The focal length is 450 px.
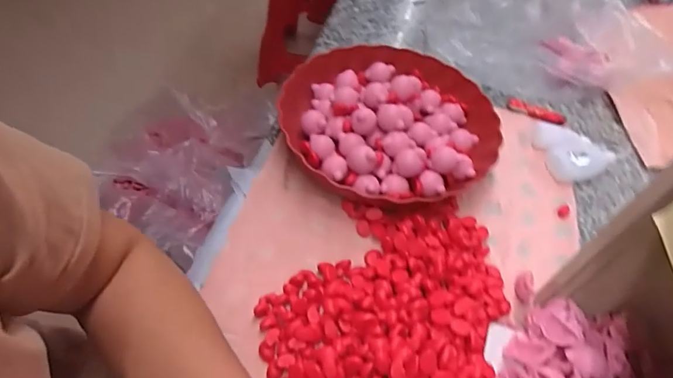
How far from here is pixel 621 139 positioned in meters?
0.59

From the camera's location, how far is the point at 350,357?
36.0 cm

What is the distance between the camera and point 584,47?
0.62m

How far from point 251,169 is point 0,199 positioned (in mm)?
289

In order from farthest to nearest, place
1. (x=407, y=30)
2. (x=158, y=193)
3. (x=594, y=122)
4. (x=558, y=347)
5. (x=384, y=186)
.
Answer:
(x=158, y=193) > (x=407, y=30) > (x=594, y=122) > (x=384, y=186) > (x=558, y=347)

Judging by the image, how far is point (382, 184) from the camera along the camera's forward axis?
0.47m

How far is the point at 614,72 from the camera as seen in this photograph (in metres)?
0.60

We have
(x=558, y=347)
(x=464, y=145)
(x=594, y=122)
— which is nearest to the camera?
(x=558, y=347)

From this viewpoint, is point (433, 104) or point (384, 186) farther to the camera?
point (433, 104)

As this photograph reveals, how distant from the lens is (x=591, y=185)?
528 millimetres

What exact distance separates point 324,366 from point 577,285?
216 mm

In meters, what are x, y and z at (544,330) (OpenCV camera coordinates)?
(0.169, 0.115, 0.368)

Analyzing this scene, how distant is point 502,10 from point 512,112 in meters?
0.19

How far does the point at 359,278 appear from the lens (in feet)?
1.35

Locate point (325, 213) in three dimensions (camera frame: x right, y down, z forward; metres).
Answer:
(-0.011, 0.026, 0.474)

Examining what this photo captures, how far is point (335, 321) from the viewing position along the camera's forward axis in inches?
15.02

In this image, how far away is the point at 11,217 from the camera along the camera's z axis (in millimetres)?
230

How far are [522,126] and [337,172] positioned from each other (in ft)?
0.88

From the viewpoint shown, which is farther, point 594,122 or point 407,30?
point 407,30

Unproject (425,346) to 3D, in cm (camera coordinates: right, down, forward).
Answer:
(6.9, 12.3, 35.2)

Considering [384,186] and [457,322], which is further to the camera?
[384,186]

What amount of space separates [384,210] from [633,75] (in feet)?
1.31

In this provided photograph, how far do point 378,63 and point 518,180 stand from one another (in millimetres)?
222
